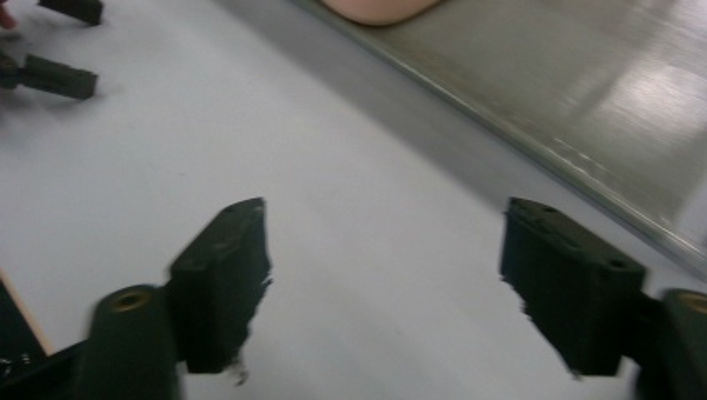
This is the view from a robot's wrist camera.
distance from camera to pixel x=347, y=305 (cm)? 20.1 centimeters from the camera.
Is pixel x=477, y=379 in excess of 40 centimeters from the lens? no
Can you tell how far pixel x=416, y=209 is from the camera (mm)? Looks like 224 millimeters.
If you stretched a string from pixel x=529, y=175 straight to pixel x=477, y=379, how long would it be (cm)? The distance is about 12.6 centimeters.
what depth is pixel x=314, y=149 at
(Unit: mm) I'd estimate 246 millimeters.
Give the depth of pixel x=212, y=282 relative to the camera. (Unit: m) Depth: 0.069 meters.
